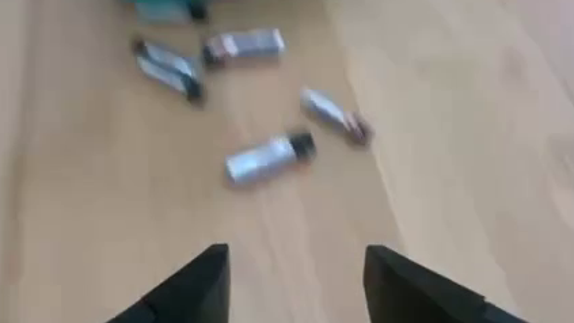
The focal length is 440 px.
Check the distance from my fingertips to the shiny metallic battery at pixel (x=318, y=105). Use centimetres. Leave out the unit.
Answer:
16
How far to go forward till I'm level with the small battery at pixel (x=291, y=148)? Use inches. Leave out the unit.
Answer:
5
